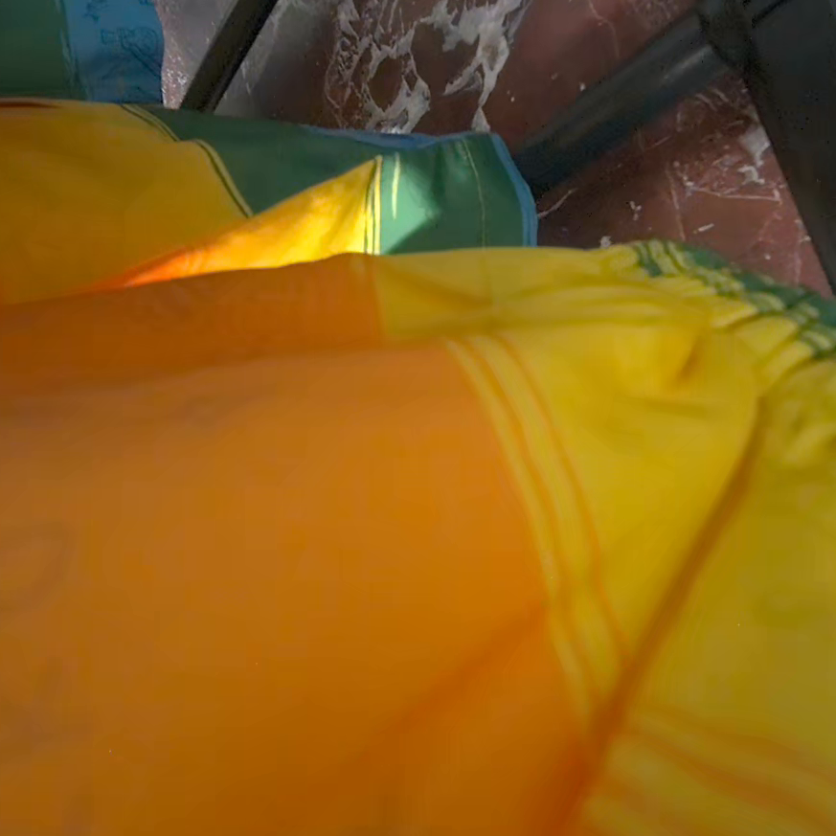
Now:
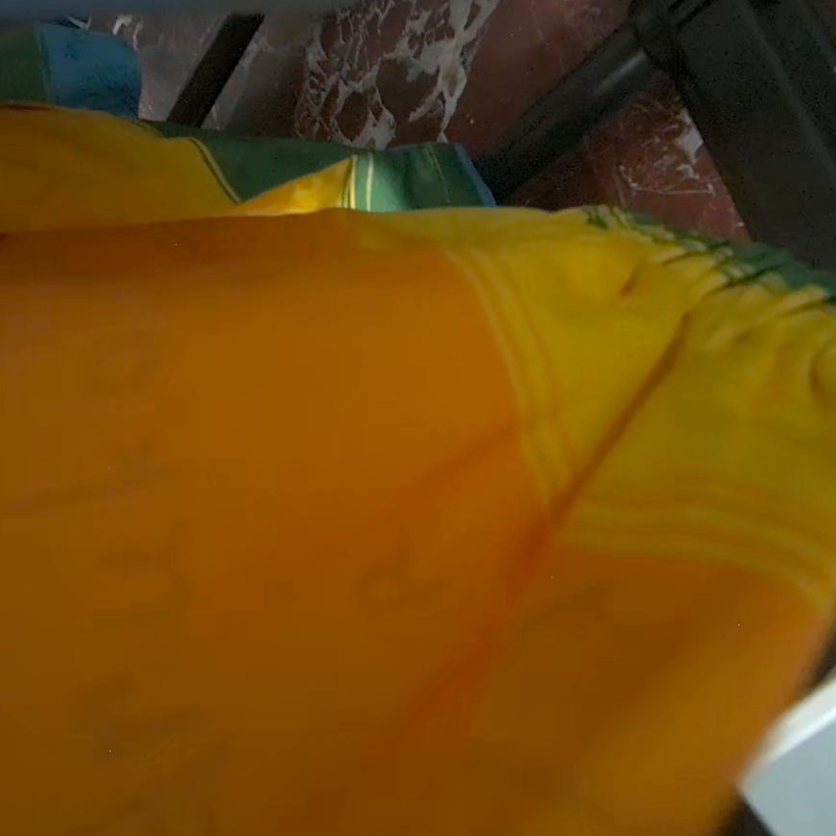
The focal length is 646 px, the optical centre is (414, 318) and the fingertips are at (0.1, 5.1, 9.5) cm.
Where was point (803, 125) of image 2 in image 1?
out of view
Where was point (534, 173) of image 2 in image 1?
[580, 165]
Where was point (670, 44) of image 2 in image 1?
[743, 39]
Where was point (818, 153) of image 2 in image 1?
out of view
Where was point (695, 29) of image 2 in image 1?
[773, 25]
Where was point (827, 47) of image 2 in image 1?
out of view
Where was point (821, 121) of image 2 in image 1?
out of view
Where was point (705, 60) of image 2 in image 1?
[782, 61]
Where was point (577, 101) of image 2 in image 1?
[632, 93]
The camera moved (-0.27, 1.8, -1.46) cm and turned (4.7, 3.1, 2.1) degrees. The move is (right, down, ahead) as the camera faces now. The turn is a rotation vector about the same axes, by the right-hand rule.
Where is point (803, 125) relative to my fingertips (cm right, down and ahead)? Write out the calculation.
In image 1: out of view, so can't triangulate
Estimated depth ≈ 15.3 cm
Right of the camera ≈ 9.3 cm
Down from the camera ≈ -4.3 cm
Offset = (right, down, depth) − fingertips = (9.3, -4.3, 15.3) − (0.1, 5.1, 9.5) = (9.2, -9.4, 5.8) cm
Between the fingers? no
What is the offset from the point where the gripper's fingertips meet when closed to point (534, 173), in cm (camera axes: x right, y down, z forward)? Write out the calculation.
In image 1: (580, 165)
Lens distortion: small
Corrected for the turn = (580, 165) rotated by (-4.7, -3.1, -2.1) degrees = (536, 216)
Disparity in y = 216 − 173 = 43 px
Pixels from centre = 216 − 318 = -102 px
Depth = (focal length × move down − pixels from centre × move ahead) / disparity = (646 × 1.8 − (-102) × (-1.46)) / 43 = (1162.8 − 148.92) / 43 = 1013.88 / 43 = 23.6 cm
Right of the camera ≈ 4.4 cm
Down from the camera ≈ -4.9 cm
Offset = (right, down, depth) − fingertips = (4.4, -4.9, 23.6) − (0.1, 5.1, 9.5) = (4.3, -10.0, 14.1) cm
Between the fingers? no
